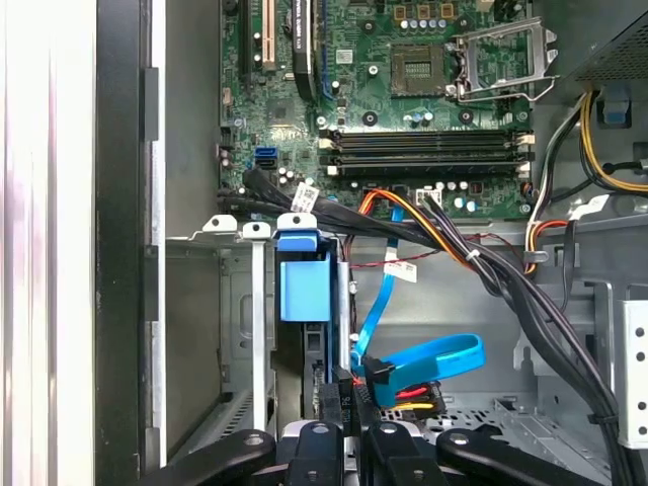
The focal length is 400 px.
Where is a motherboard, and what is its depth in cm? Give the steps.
Location: (340, 103)
Opposite edges: (220, 109), (530, 109)
Size in the image = 530 - 220 = 310 px
True size ≈ 24.5 cm
Depth = focal length · true size / size in the image = 400 · 24.5 / 310 = 31.6 cm
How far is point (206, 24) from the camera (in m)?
0.29
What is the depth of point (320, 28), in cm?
26.8
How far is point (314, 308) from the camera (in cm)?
17.5
